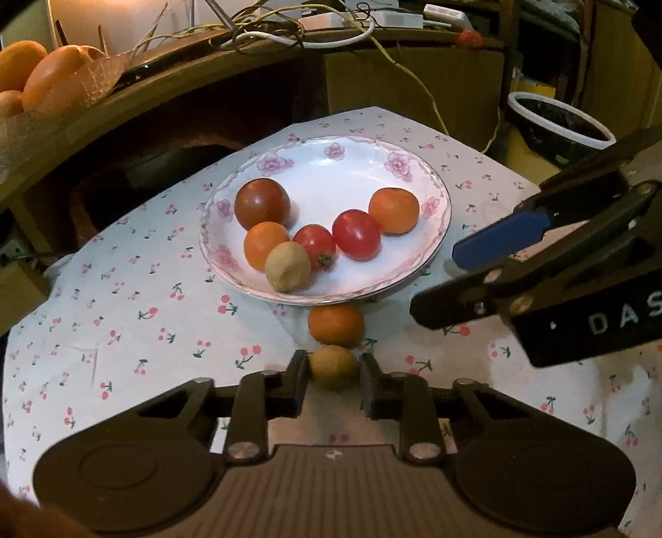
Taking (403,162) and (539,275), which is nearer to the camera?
(539,275)

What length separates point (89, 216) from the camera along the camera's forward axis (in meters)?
0.283

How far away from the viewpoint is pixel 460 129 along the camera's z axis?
0.495 metres

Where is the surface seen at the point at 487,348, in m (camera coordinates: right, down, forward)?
(0.092, 0.037, 0.167)

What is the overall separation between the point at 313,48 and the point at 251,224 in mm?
255

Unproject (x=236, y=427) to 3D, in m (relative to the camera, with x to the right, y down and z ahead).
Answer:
(-0.025, 0.036, 0.070)

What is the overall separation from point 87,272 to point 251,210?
19.9 cm

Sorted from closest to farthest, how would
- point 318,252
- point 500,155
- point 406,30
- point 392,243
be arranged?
point 318,252
point 392,243
point 406,30
point 500,155

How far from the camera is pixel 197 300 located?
20.8 cm

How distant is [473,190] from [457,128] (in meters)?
0.329

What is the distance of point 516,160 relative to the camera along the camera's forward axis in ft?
1.727

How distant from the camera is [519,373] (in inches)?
6.05

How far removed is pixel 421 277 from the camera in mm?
202

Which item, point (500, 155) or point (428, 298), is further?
point (500, 155)

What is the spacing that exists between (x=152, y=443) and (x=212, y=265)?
0.458 ft

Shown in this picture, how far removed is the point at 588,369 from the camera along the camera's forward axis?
0.144 meters

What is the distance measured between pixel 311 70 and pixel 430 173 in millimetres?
254

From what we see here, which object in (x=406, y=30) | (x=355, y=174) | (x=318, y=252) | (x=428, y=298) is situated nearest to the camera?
(x=428, y=298)

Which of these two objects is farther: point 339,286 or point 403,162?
point 403,162

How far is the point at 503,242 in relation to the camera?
134 mm

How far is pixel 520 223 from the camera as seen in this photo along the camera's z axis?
0.123 meters

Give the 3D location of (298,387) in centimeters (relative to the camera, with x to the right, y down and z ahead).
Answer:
(-1.3, 3.8, 11.3)

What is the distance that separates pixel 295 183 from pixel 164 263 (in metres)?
0.134
